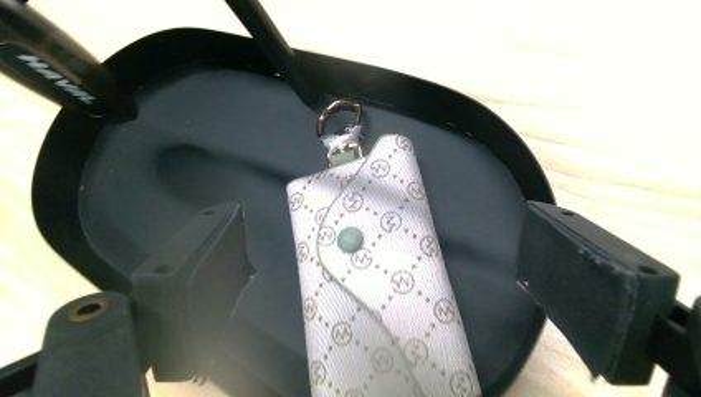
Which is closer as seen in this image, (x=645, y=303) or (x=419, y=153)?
(x=645, y=303)

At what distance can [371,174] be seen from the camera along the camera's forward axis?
15.6 cm

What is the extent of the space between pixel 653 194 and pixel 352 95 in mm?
145

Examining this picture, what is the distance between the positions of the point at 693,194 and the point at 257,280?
19.2cm

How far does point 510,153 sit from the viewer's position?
0.152 m

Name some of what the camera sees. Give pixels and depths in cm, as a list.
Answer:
- pouch (381, 273): 14.1 cm
- black tray (124, 191): 22.8 cm

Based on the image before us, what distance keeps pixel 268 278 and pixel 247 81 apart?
0.421 ft

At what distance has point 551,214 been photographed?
0.289 feet

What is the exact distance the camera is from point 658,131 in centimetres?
15.5

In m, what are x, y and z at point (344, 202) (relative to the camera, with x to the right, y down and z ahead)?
(-0.002, 0.002, 0.155)

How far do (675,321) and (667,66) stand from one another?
154 mm

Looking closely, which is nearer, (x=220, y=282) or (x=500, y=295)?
(x=220, y=282)

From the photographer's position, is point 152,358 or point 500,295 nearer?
point 152,358

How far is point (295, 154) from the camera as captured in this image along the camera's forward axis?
199 mm

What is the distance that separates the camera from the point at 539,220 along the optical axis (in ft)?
0.293

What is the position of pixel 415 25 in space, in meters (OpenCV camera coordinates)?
(0.039, -0.102, 0.211)

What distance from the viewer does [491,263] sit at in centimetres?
15.1

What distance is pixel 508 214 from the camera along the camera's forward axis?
15.6 cm
